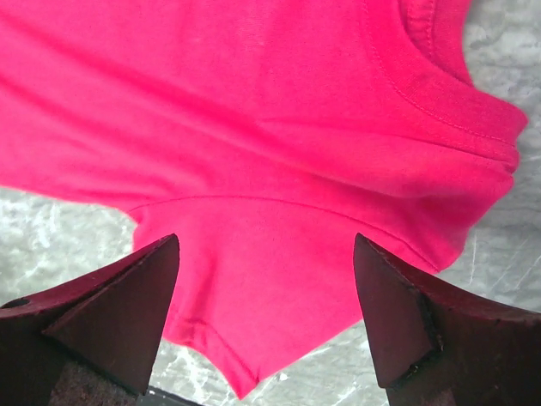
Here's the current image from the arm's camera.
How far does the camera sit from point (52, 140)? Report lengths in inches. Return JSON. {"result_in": 10.0}
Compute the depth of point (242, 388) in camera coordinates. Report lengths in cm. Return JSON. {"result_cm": 28.7}
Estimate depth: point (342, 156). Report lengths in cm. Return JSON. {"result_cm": 18.9}
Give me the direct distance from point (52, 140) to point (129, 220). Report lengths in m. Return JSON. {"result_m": 0.082}
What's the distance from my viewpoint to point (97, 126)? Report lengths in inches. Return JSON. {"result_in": 9.2}
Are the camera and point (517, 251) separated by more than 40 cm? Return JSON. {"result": false}
